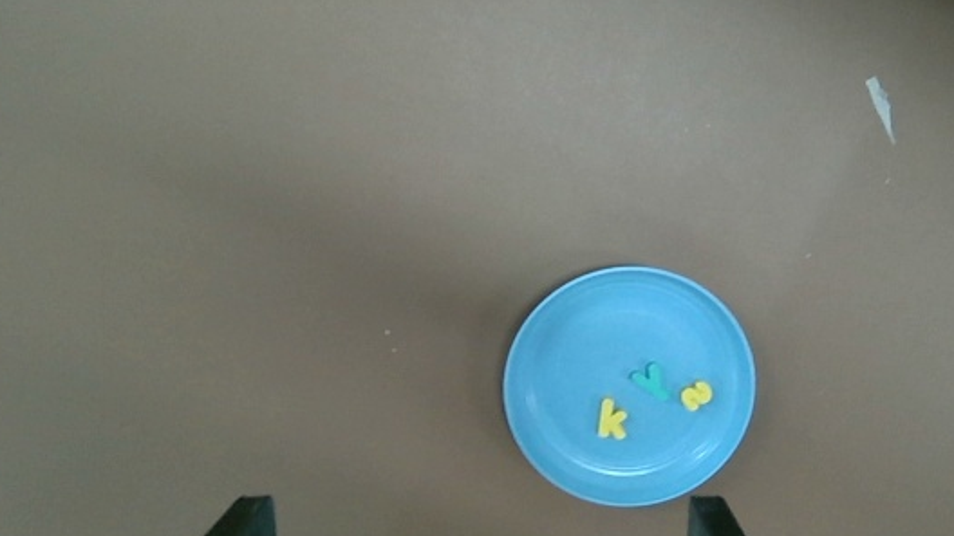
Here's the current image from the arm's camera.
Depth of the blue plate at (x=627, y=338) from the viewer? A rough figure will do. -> 57 cm
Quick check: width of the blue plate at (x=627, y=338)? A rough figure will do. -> 20 cm
